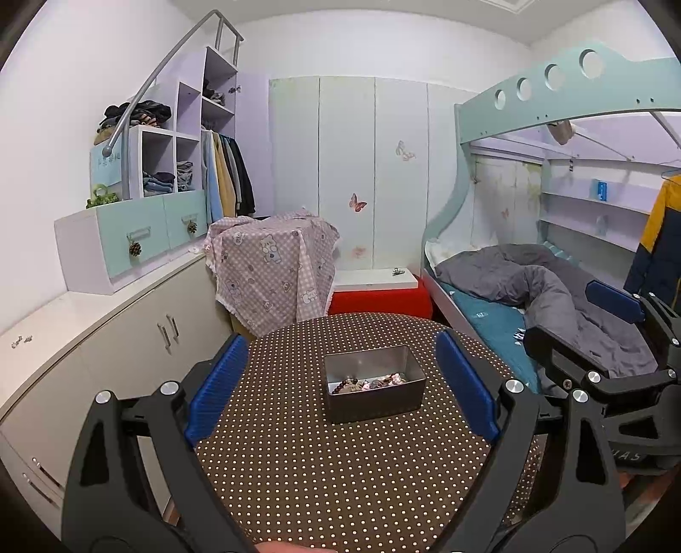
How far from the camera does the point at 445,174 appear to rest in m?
1.741

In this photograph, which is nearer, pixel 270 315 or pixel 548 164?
pixel 270 315

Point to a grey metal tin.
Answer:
[375,389]

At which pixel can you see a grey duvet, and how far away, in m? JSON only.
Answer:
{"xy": [531, 289], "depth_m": 1.016}

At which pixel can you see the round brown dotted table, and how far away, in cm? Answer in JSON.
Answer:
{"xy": [341, 468], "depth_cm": 25.6}

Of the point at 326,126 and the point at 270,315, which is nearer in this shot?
the point at 270,315

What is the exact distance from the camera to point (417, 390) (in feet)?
1.079

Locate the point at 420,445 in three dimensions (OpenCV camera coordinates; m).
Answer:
(0.105, 0.244, 0.281)

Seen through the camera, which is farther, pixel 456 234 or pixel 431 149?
pixel 456 234

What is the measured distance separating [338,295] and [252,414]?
129.8 centimetres

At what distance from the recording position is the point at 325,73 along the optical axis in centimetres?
153.3

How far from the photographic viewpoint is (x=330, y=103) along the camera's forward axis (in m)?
1.600

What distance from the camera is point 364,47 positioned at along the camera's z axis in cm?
146.7

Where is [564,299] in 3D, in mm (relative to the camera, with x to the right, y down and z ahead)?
(900, 144, 774)

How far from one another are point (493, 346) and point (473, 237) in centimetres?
117.6

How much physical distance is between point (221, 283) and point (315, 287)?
0.458 m

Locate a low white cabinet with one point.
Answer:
(107,340)

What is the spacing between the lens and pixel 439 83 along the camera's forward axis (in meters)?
1.541

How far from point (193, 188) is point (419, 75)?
171.7 cm

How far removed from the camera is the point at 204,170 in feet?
3.957

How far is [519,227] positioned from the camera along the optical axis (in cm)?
182.6
